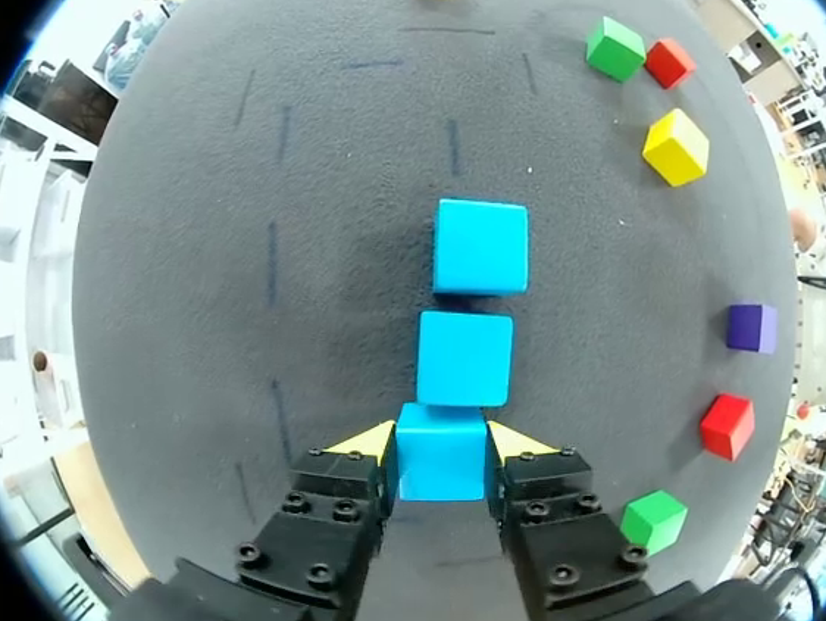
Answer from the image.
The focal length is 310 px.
[request] If the green cube at 653,521 were nudged away from the picture's centre line, which way would it travel, right or left?
[reply] Right
[request] If the camera were pointing due north, would the blue cube at 482,243 be east or west of the green cube at 653,521?
[reply] West
[request] If the image were flipped horizontally, which would be further left, the blue cube at 482,243 or the yellow cube at 676,150?
[reply] The yellow cube
